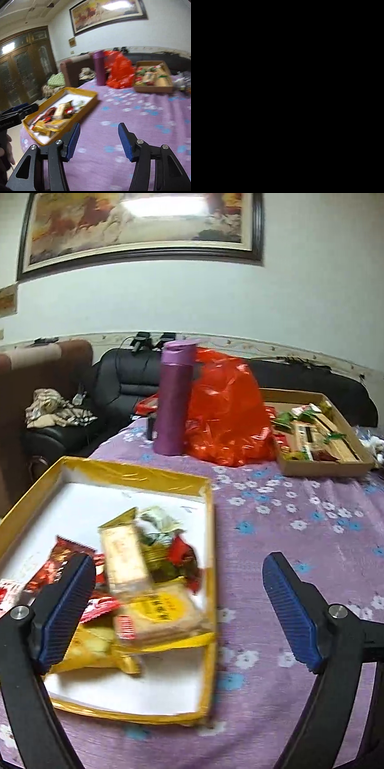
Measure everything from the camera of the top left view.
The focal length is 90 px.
<question>depth of the point at (163, 73) relative to the purple floral cloth at (147, 132), how much more
(Unit: cm) Just the number.</question>
<answer>18.1</answer>
<question>As seen in the photo, which lies farther from the camera: the point at (99, 147) or the point at (121, 78)?</question>
<answer>point at (121, 78)</answer>
<question>Checking: how far is the point at (147, 36) from my camera right now in cm? Just the number.</question>
<answer>117.4</answer>
<question>Which is farther away in this picture, the point at (107, 83) or the point at (88, 64)?</question>
<answer>point at (88, 64)</answer>
